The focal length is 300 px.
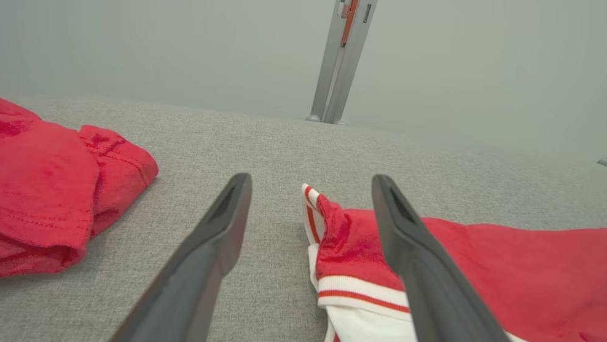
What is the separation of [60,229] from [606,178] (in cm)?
71.0

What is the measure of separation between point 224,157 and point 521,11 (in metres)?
0.753

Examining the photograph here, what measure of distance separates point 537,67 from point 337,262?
0.854 m

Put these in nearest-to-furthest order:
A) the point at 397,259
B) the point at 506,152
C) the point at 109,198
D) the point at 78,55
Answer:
the point at 397,259
the point at 109,198
the point at 506,152
the point at 78,55

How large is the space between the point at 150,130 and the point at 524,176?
1.538 ft

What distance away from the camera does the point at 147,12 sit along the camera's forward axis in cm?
56.7

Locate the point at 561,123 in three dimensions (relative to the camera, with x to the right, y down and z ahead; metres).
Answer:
(0.753, -0.138, 0.860)

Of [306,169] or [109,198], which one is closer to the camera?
[109,198]

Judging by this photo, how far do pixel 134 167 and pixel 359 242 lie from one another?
0.541 ft

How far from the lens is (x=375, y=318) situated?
0.166 m

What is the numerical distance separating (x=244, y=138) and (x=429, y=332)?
0.294 metres

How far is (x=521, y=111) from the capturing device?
32.06 inches

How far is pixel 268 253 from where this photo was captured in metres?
0.209

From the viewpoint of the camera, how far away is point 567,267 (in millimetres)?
232

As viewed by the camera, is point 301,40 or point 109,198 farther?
point 301,40

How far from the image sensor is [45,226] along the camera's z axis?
15.6 centimetres

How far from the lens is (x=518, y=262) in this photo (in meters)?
0.225

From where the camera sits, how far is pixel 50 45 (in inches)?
22.54

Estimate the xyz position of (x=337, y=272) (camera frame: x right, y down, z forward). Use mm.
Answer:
(20, 60, 179)

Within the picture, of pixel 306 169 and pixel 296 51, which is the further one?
pixel 296 51

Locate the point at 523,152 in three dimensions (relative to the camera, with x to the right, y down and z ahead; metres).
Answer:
(0.368, -0.032, 0.499)

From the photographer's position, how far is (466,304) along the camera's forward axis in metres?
0.062

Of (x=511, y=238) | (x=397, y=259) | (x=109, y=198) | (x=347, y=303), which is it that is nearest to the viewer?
(x=397, y=259)
